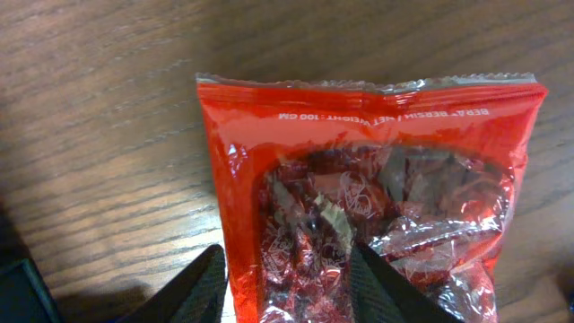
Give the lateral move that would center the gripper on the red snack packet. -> From here, 3.2 centimeters right.
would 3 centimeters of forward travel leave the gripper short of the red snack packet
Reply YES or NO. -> NO.
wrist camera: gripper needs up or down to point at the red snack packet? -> Nudge it up.
